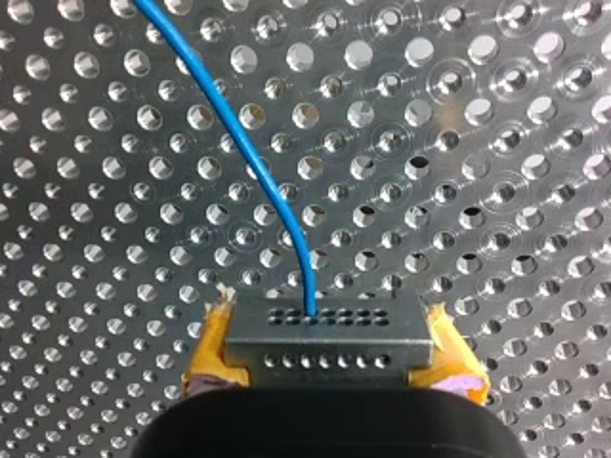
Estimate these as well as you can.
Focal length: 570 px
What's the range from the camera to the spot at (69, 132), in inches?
The spot at (69, 132) sits 9.0 inches from the camera.
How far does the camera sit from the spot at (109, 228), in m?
In this image, the depth of the spot at (109, 228) is roughly 0.252 meters.
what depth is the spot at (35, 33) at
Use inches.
From where the picture was taken, the spot at (35, 33) is about 8.4 inches away.
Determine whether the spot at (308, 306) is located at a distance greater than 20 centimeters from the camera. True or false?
false
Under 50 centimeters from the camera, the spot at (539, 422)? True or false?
true
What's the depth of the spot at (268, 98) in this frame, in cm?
The spot at (268, 98) lies at roughly 20.7 centimeters from the camera.
